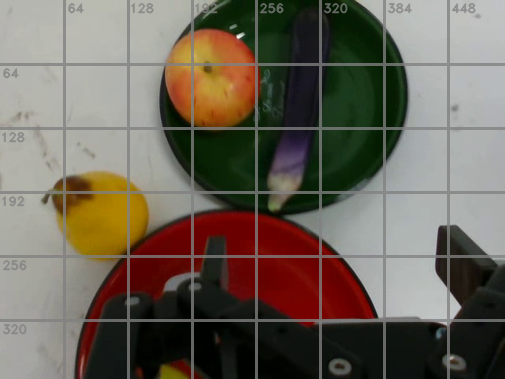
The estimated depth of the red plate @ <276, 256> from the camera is 41.1 cm.
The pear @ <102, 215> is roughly 7.0 cm across.
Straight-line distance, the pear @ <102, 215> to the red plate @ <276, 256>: 14.7 cm.
